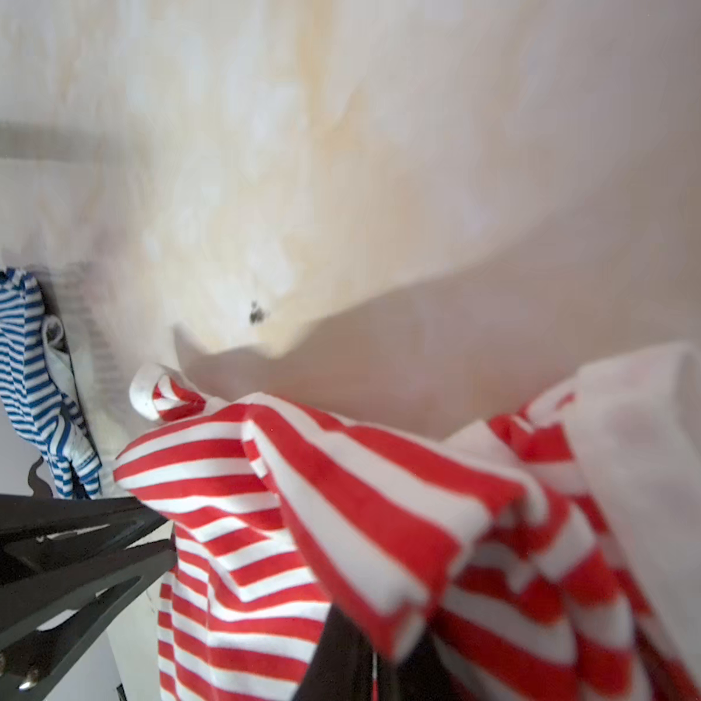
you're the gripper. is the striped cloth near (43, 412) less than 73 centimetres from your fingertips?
Yes
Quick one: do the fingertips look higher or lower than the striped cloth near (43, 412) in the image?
Lower
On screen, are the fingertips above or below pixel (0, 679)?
Above
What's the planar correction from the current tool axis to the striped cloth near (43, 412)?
Left 24.9 centimetres; down 9.8 centimetres
